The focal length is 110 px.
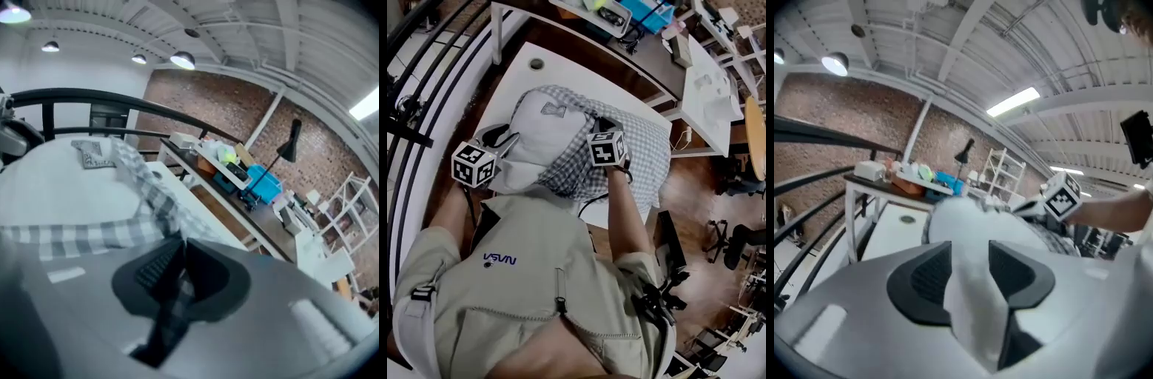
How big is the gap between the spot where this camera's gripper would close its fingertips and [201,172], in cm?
57.8

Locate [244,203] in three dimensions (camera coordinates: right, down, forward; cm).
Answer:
(30.5, 7.8, 59.6)

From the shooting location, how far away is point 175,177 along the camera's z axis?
1.561 ft

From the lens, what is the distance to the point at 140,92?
4243 millimetres

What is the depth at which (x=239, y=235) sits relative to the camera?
5.090ft

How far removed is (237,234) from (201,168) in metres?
1.34

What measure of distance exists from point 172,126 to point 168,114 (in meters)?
3.47

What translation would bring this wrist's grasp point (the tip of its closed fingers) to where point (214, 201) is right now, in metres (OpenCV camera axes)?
(0.437, 0.161, 1.782)

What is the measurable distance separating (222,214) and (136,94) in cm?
656.4

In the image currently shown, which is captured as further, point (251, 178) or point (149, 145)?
point (149, 145)

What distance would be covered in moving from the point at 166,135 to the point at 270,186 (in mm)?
947

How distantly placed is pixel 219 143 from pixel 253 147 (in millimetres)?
2205

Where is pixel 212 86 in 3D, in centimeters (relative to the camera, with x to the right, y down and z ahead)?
(70.8, -292.6, 247.8)

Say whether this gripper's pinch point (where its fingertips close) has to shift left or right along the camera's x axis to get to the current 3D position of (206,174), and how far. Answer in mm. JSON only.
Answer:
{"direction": "right", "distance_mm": 113}

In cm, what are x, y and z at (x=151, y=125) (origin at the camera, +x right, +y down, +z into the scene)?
(-175.2, -297.5, 456.5)

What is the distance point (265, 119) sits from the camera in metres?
1.86

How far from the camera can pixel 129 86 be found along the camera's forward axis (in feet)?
11.97

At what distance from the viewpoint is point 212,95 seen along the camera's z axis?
2.56 metres

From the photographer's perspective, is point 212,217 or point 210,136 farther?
point 210,136

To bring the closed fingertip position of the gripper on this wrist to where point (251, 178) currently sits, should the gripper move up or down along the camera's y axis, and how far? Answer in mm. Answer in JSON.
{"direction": "up", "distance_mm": 115}

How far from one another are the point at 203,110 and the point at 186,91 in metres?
1.16

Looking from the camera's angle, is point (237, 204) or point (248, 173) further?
point (248, 173)

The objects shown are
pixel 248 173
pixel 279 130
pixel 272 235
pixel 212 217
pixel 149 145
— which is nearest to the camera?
pixel 212 217

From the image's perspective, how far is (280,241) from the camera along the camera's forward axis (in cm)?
47.8

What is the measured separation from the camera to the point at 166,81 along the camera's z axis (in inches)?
136.85

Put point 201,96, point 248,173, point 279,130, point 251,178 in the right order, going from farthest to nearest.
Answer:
point 201,96 > point 279,130 > point 248,173 > point 251,178

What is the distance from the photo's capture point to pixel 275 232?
0.52 m
